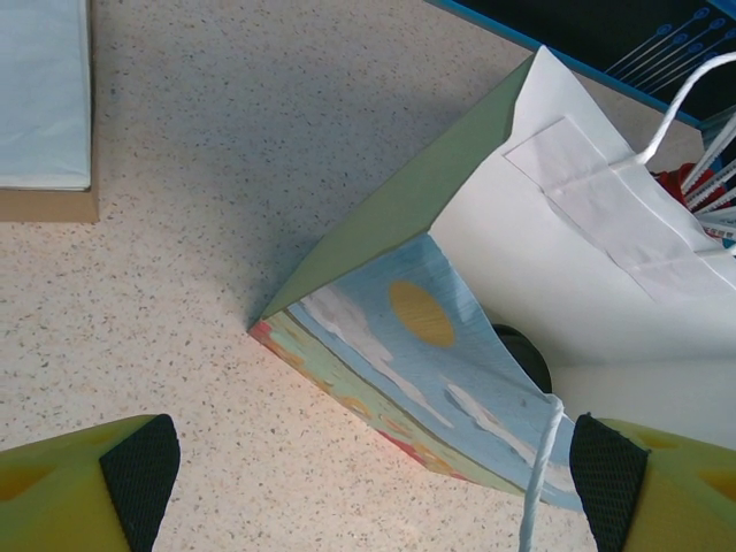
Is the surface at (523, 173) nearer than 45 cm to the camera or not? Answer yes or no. Yes
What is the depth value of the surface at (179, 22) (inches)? 16.0 in
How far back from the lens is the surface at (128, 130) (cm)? 36.4 cm
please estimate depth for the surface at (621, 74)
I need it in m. 0.718 m
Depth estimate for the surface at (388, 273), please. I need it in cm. 15.9 cm
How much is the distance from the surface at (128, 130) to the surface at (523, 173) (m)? 0.314 m
